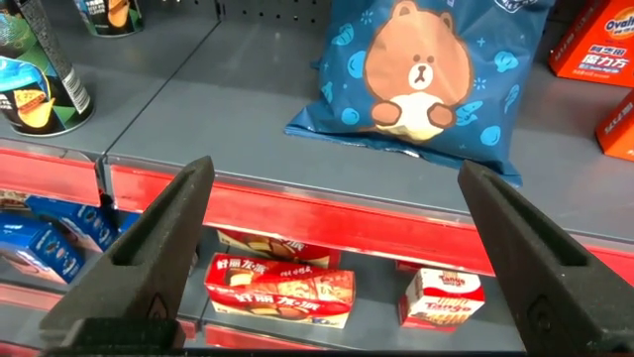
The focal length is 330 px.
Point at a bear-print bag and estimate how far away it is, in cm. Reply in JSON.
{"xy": [426, 60], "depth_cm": 25.9}
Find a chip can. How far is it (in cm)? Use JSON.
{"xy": [47, 108], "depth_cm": 27.2}
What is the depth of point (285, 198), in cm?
26.8
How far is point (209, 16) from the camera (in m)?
0.468
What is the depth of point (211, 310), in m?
0.603
